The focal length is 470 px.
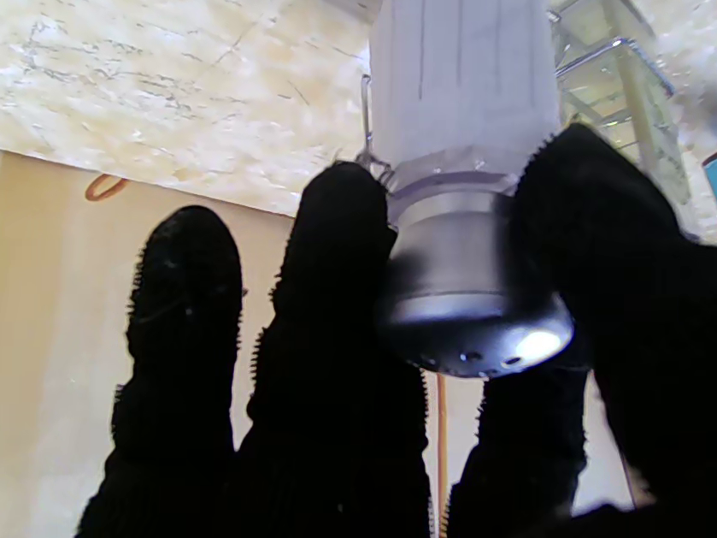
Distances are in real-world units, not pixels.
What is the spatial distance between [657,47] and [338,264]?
21.0 centimetres

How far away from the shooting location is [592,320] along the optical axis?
6.7 cm

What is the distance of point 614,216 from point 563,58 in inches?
5.68

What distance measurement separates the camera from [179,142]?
0.28 m

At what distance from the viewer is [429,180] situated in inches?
4.08

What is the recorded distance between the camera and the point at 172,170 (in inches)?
12.39

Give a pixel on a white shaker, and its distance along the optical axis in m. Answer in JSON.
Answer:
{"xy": [461, 78], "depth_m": 0.107}

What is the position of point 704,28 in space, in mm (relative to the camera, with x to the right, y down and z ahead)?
(155, -107, 198)

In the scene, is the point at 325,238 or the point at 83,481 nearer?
the point at 325,238

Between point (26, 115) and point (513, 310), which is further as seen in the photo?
point (26, 115)

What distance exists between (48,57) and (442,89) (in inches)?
7.62

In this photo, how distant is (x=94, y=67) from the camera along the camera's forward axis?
0.22m

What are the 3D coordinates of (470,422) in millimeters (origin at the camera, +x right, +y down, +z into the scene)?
(113, 153, 460)

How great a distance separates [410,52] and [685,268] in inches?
3.29

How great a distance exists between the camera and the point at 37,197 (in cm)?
28.9

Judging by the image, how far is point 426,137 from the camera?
0.11 metres

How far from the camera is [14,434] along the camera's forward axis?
241 millimetres

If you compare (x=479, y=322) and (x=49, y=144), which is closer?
(x=479, y=322)
